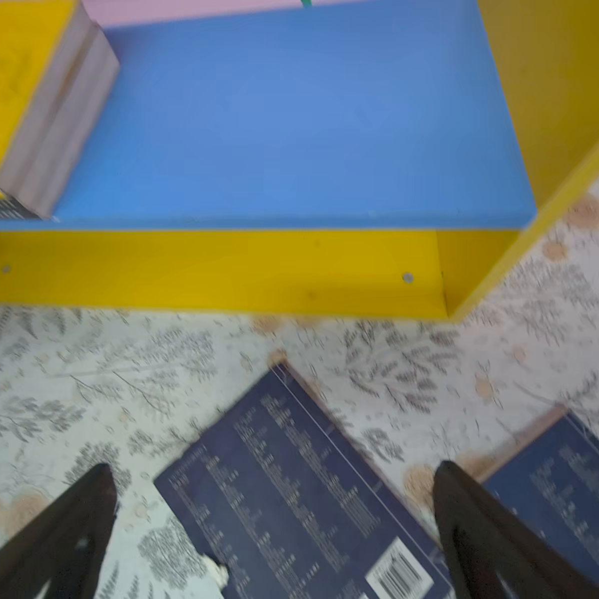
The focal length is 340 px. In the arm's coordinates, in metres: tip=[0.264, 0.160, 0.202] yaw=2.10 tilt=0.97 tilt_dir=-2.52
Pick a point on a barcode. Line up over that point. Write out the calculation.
Barcode: pixel (398, 579)
Spot straight below the gripper: (303, 486)
Offset right in the picture: about 0.060 m
Offset up in the picture: about -0.051 m
Picture right, in the arm's axes = (cos(yaw), sin(yaw)) = (cos(2.10), sin(2.10)) = (-0.505, 0.863)
Picture up, in the arm's axes = (-sin(yaw), cos(yaw)) = (-0.863, -0.505)
Move = offset right * picture right + offset up * picture up = 0.060 * (-0.505, 0.863) + (-0.051) * (-0.863, -0.505) = (0.014, 0.078) m
Goal = tip + move = (0.264, 0.160) + (0.014, 0.078) = (0.278, 0.238) m
Distance to move = sqrt(0.014^2 + 0.078^2) = 0.079 m
Lined up already (within 0.02 m)? 0.079 >= 0.02, so no
